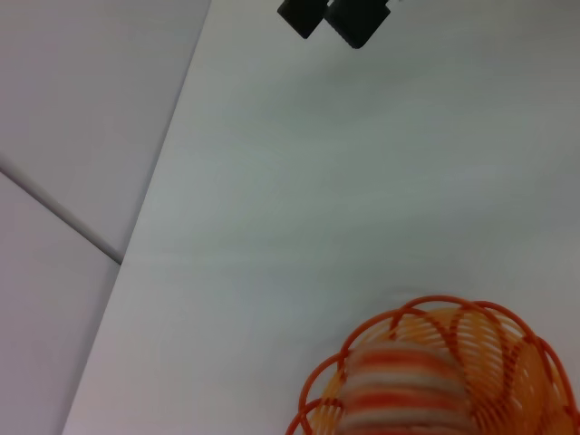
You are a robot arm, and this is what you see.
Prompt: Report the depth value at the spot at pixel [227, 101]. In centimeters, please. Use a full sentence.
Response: The distance from the camera to the spot at pixel [227, 101] is 51.2 cm.

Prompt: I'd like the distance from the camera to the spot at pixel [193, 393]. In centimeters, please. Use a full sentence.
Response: Measured from the camera, the spot at pixel [193, 393] is 35.0 cm away.

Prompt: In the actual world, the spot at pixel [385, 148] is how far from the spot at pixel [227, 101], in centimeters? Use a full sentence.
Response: The real-world distance between the spot at pixel [385, 148] and the spot at pixel [227, 101] is approximately 17.7 cm.

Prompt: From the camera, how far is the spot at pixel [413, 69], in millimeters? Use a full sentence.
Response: From the lens, the spot at pixel [413, 69] is about 438 mm away.

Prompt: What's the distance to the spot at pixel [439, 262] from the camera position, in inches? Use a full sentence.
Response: The camera is separated from the spot at pixel [439, 262] by 13.2 in.

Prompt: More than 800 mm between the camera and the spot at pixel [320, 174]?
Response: No

